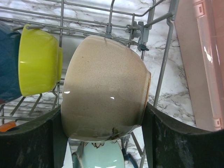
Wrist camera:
Range to the beige bowl seen at <105, 88>?
I'd say 10.4 centimetres.

The beige bowl seen at <105, 88>: how wide?
Just about 6.9 centimetres.

